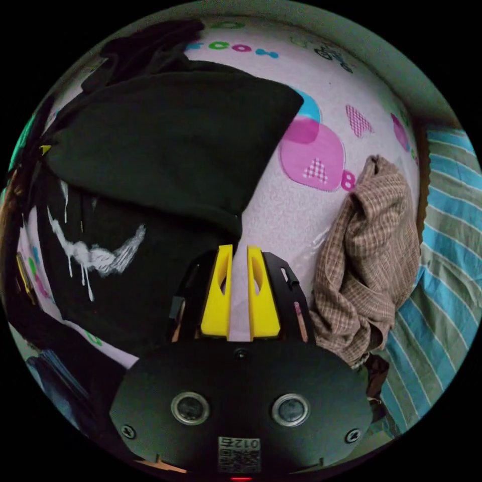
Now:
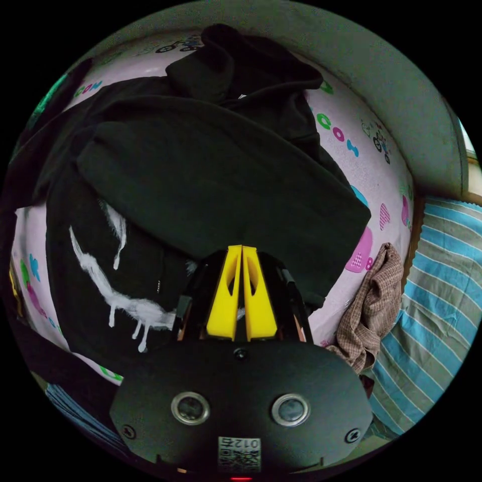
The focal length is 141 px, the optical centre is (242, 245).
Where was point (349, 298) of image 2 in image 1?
[319, 232]
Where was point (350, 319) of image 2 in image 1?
[324, 266]
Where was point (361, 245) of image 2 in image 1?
[315, 147]
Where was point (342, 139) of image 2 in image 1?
[247, 50]
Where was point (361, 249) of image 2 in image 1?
[319, 154]
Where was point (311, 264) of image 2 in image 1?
[192, 164]
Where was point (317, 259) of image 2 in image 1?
[199, 156]
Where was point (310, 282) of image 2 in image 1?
[199, 189]
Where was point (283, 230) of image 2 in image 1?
[150, 140]
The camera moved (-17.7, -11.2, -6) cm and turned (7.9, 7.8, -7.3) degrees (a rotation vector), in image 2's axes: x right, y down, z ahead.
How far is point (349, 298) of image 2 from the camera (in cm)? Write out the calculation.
In image 1: (319, 232)
Lens distortion: too large to triangulate
Estimated depth ≈ 28.8 cm
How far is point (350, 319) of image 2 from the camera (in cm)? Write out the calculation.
In image 1: (324, 266)
Lens distortion: too large to triangulate
Estimated depth ≈ 26.0 cm
